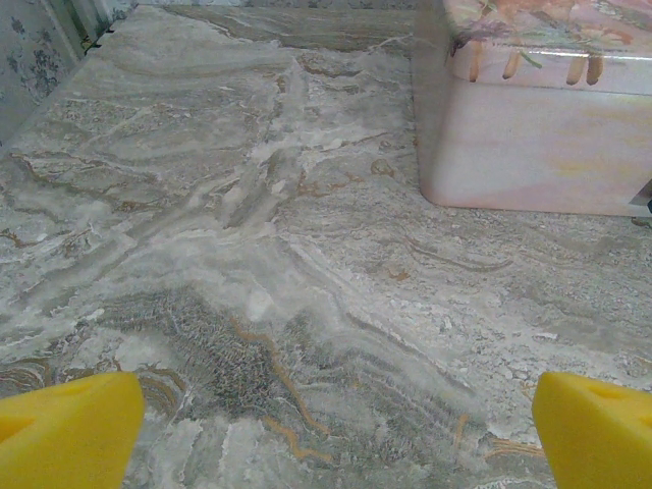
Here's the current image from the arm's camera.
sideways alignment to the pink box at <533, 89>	right 3.0 inches
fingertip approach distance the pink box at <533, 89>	3.9 inches
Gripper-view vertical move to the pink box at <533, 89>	up
